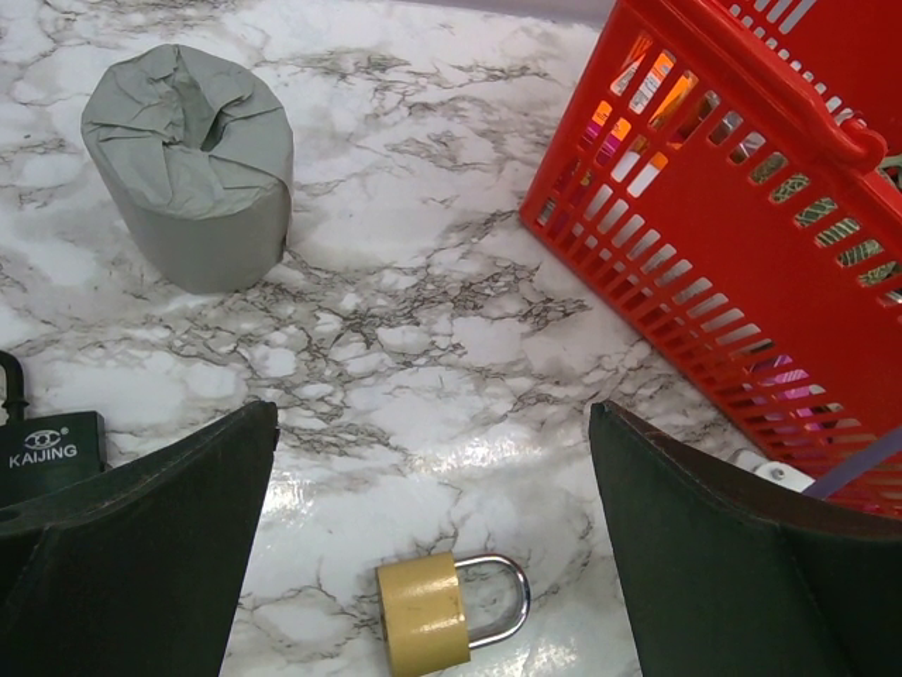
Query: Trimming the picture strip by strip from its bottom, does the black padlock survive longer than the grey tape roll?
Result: no
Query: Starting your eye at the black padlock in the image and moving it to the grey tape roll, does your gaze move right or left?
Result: right
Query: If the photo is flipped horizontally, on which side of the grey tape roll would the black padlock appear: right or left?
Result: right
